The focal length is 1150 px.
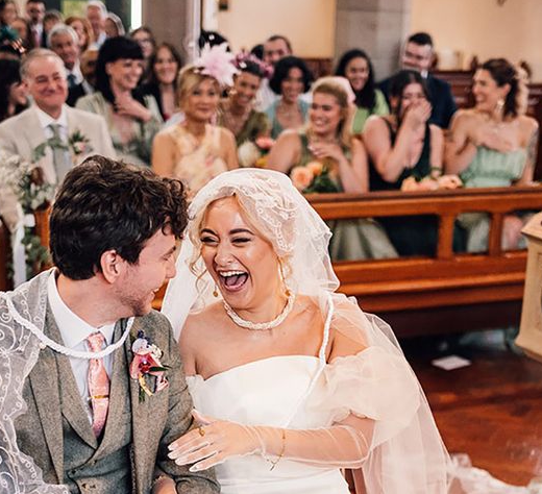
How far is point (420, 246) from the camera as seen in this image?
572 centimetres

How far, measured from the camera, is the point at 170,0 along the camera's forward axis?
35.3 ft

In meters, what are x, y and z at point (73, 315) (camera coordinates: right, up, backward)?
(-0.39, -0.13, -2.27)

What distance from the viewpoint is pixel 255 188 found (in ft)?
8.73

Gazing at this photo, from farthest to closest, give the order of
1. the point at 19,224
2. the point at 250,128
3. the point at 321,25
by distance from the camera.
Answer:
the point at 321,25, the point at 250,128, the point at 19,224

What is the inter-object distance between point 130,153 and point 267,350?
3.94 m

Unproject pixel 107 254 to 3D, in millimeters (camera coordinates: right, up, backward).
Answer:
(-312, -15, -2197)

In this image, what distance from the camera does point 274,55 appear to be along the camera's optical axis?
8.52m

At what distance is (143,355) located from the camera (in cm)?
232

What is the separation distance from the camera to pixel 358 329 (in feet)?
9.22

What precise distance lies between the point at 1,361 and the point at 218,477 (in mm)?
707

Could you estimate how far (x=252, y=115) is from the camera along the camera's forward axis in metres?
6.87

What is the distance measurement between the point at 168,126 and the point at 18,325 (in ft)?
13.1

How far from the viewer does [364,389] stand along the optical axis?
2685 millimetres

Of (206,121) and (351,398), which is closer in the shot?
(351,398)

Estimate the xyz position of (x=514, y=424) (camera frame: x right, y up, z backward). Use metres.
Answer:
(1.09, -0.79, -5.11)

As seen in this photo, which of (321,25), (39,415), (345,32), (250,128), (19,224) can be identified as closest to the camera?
(39,415)

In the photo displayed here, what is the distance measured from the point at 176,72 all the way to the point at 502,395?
10.7ft

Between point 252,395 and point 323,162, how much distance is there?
3.12 m

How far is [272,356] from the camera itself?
8.89ft

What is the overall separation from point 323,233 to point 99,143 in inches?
120

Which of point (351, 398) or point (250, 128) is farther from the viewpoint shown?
point (250, 128)
